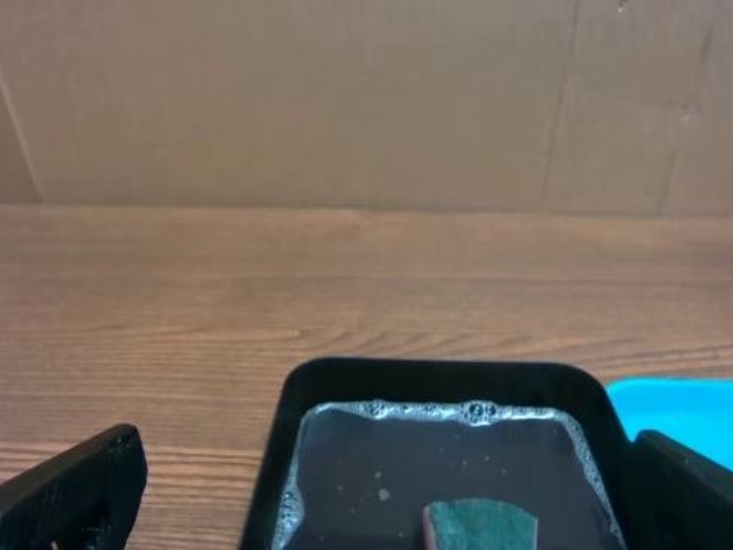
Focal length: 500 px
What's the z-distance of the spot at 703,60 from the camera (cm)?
roughly 51.0 cm
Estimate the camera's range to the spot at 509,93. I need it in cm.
roughly 54.5 cm
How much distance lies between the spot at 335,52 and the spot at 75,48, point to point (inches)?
roughly 11.6 in
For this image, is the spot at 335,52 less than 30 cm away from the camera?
nope
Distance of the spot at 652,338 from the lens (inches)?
roughly 15.1 in
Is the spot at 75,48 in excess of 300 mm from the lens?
yep
